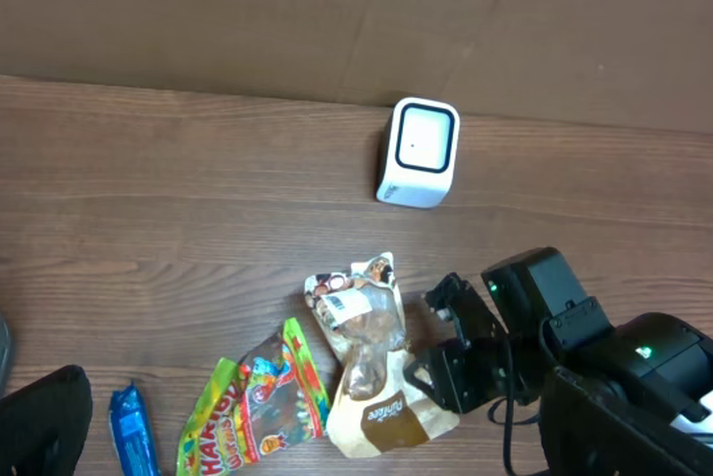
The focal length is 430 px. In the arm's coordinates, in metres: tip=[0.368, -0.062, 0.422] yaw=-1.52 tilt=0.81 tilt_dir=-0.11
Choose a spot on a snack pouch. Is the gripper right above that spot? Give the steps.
Snack pouch: pixel (260, 411)
Where the gripper would land: (248, 392)
Gap right in the image ≈ 0.014 m
Gap up in the image ≈ -0.020 m
Image right, in the arm's axes = (cos(yaw), sin(yaw)) = (cos(-1.52), sin(-1.52)) = (0.051, -0.999)
Image up, in the arm's axes = (-sin(yaw), cos(yaw)) = (0.999, 0.051)
Move = gap right · image right + gap up · image up = 0.014 · (0.051, -0.999) + (-0.020) · (0.999, 0.051) = (-0.019, -0.015) m
New position = tip + move = (0.368, -0.062) + (-0.019, -0.015) = (0.349, -0.077) m
Length of the move = √((-0.019)² + (-0.015)²) = 0.024 m
Lined up (within 0.02 m)? 0.024 ≥ 0.02, so no
